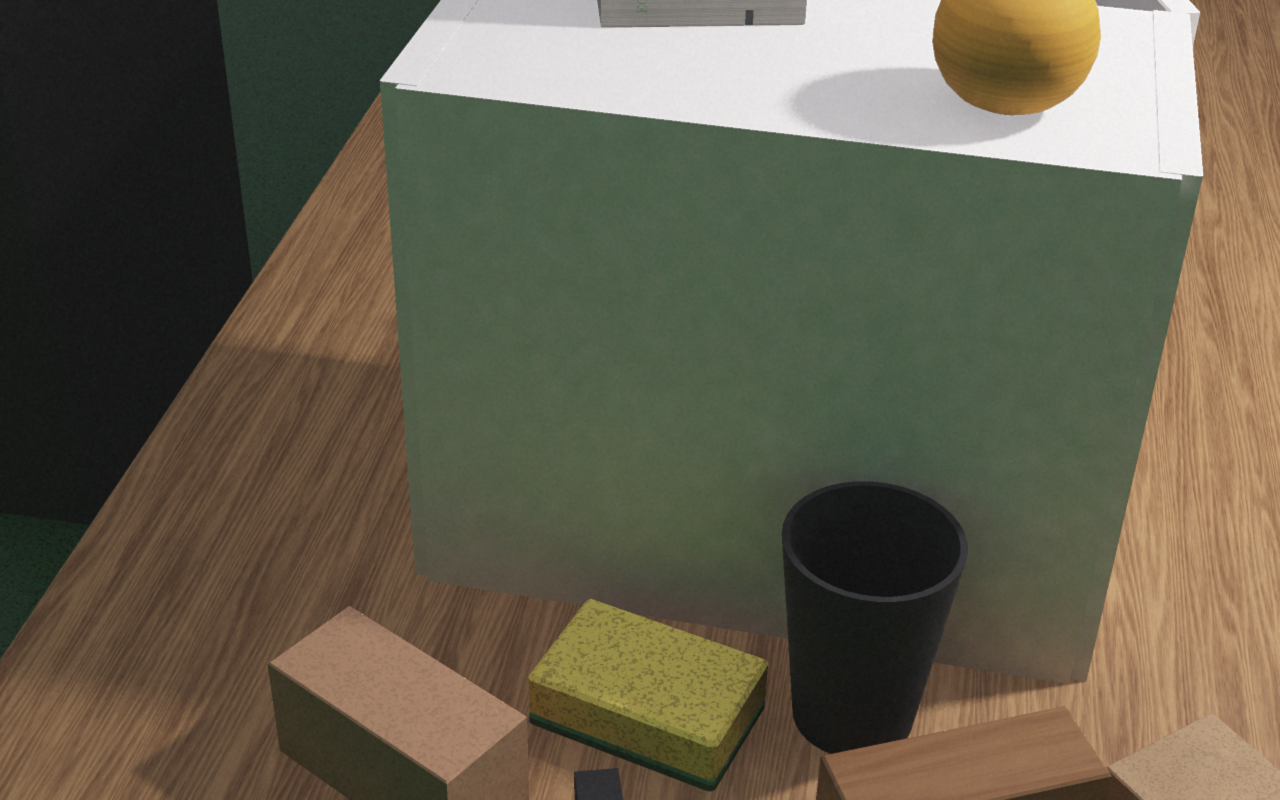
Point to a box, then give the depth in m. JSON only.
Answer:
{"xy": [393, 719], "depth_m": 0.721}

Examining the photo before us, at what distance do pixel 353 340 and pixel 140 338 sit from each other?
1372mm

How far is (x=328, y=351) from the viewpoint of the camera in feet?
3.363

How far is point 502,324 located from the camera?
77.1 cm

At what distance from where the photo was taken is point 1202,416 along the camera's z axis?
3.249 feet

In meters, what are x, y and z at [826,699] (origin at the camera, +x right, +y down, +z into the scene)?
(0.079, 0.127, 0.760)

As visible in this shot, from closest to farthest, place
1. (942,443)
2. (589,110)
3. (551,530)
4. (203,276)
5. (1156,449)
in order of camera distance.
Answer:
(589,110) → (942,443) → (551,530) → (1156,449) → (203,276)

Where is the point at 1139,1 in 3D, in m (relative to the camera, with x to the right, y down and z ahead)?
(0.229, -0.183, 0.822)

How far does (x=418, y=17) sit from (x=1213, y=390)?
271.3 centimetres

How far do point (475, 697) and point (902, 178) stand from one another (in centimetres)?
27.0

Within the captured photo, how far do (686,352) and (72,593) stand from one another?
0.327 m

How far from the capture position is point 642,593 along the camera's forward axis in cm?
84.3

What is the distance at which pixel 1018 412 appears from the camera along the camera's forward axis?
2.430 feet

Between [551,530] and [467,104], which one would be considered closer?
[467,104]

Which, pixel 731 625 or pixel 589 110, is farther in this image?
pixel 731 625

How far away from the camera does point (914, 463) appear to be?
76.7 cm

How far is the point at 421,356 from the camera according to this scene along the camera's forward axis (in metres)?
0.790

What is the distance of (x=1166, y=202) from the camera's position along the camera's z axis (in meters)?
0.673
